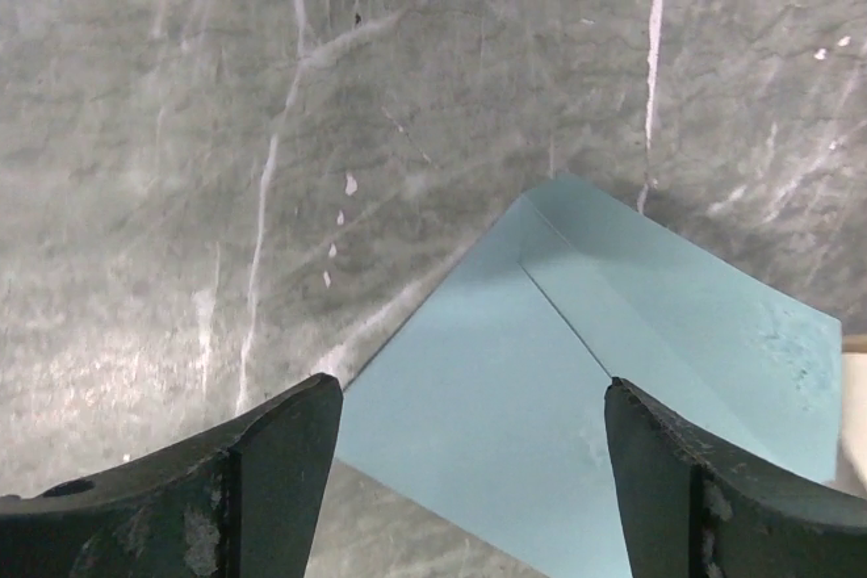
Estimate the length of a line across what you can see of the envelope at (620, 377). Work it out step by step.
Physical size ≈ 15.2 cm
Edge pixels: (519, 559), (695, 246)
Size in pixels = √((695 - 519)² + (559 - 246)²) = 359 px
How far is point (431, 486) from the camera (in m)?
0.22
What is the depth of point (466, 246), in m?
0.19
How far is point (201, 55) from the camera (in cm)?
14.7
